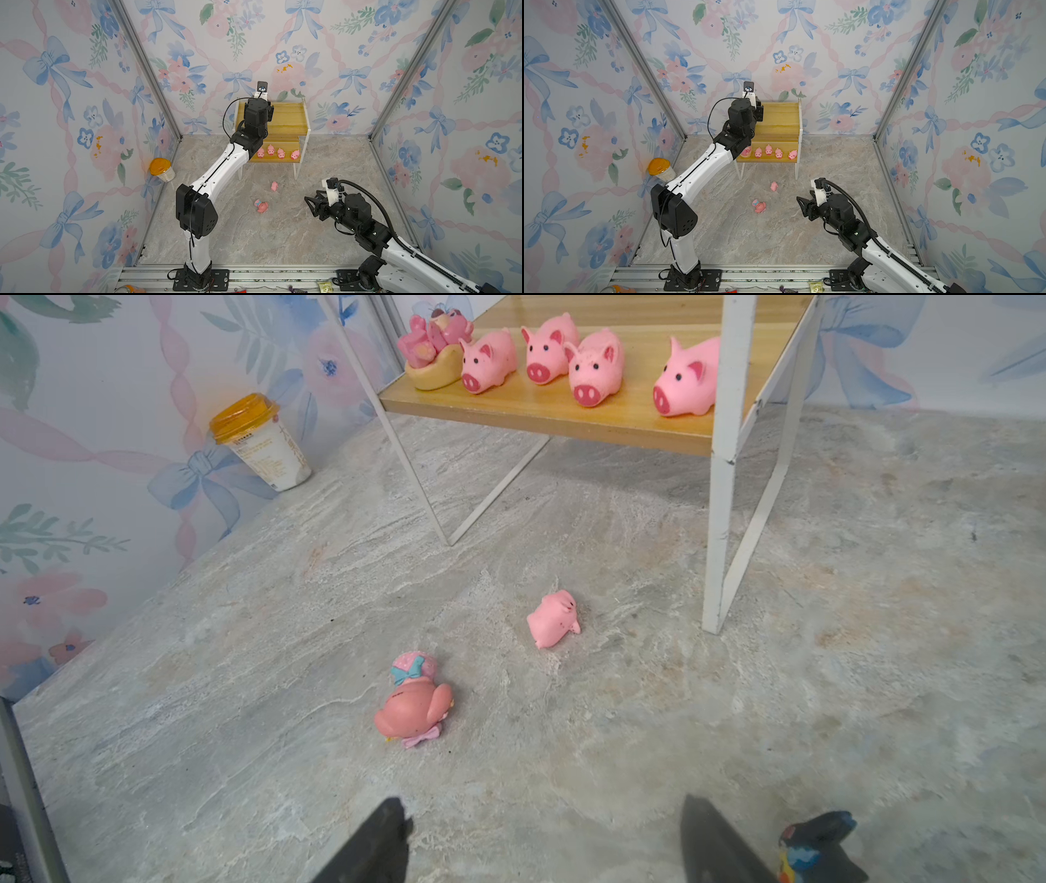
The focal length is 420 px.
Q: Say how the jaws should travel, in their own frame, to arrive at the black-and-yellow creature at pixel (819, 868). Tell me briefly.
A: Roughly 12.1 cm right, 10.4 cm down and 5.4 cm forward.
